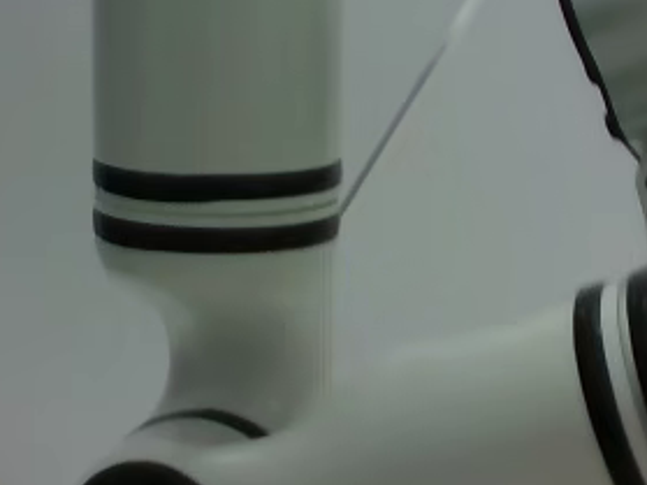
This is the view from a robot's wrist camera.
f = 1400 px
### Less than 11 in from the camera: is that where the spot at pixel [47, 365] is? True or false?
false

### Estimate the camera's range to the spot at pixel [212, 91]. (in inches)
11.9 in

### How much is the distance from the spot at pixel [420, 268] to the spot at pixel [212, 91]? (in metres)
0.415 m

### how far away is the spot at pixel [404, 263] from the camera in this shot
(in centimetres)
70.6 cm

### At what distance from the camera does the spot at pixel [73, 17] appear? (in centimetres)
66.9 cm

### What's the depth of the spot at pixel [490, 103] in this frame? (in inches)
27.8 in

